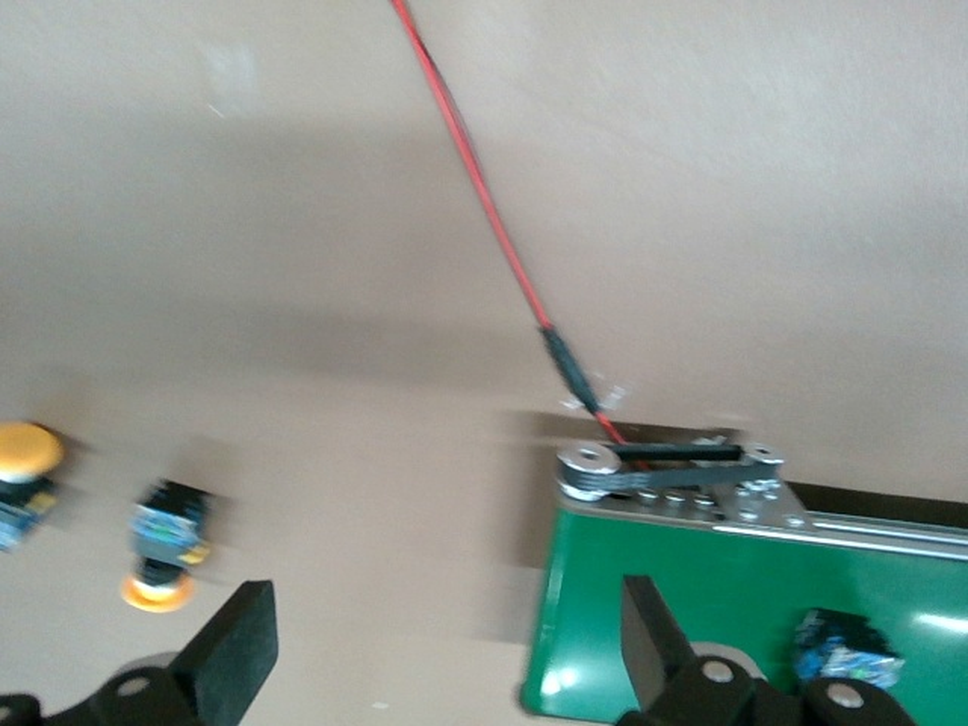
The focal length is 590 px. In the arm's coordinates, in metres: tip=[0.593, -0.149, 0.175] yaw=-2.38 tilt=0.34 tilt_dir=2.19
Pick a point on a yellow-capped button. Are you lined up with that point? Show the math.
Yellow-capped button: at (32, 449)
Where the gripper would land: (484, 346)
Gap right in the picture ~ -0.272 m
Gap up in the picture ~ -0.058 m
Picture right, in the arm's axes = (cos(yaw), sin(yaw)) = (cos(-2.38), sin(-2.38)) = (-0.724, -0.690)
Picture up, in the arm's axes = (-sin(yaw), cos(yaw)) = (0.690, -0.724)
Move = gap right * picture right + gap up * picture up = -0.272 * (-0.724, -0.690) + (-0.058) * (0.690, -0.724) = (0.157, 0.230) m
Goal = tip + move = (0.593, -0.149) + (0.157, 0.230) = (0.750, 0.081) m
Distance to move = sqrt(0.157**2 + 0.230**2) = 0.278 m
Lined up (within 0.02 m)? 0.278 >= 0.02, so no
